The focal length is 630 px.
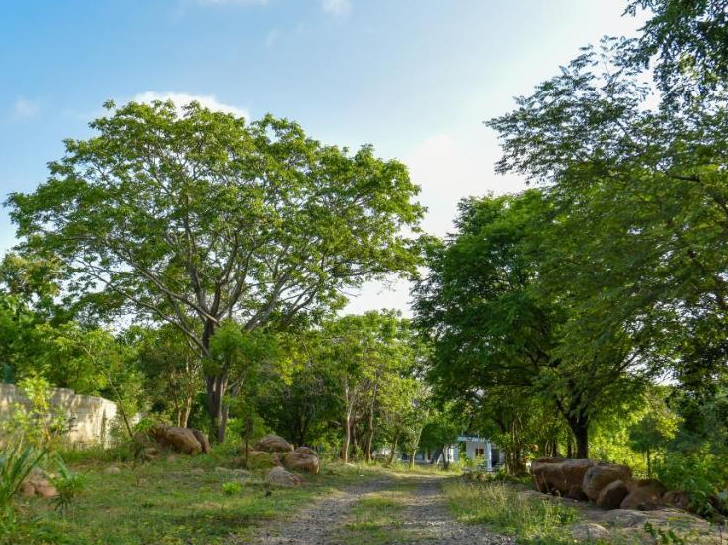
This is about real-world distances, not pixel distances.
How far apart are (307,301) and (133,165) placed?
749 centimetres

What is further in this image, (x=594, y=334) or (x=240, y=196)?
(x=240, y=196)

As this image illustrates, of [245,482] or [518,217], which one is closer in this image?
[245,482]

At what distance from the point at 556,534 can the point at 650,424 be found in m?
26.9

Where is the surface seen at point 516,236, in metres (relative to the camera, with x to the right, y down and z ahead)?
(4.46, -1.05, 18.36)

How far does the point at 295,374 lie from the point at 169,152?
13644 mm

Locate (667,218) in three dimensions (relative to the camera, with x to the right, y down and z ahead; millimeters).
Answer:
(4629, -820, 9518)

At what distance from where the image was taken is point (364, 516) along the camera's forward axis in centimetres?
1038

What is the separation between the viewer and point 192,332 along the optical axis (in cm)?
2301

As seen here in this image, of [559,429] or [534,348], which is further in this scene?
[559,429]

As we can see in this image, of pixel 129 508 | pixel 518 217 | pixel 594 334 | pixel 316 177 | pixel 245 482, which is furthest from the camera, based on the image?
pixel 316 177

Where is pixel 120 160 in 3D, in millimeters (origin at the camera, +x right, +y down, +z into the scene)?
(-7836, -3580, 20636)

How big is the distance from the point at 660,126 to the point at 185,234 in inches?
609

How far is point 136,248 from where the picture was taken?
21075mm

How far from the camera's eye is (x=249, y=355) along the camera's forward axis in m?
18.1

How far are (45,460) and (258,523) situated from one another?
3718mm

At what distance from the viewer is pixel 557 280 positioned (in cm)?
1167

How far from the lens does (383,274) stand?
23.0 meters

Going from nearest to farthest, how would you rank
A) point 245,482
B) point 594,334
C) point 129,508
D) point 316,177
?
point 129,508, point 594,334, point 245,482, point 316,177

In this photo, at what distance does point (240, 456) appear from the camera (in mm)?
19618

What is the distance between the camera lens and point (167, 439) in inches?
784

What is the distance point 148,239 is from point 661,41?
16.2 metres

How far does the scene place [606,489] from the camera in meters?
13.0
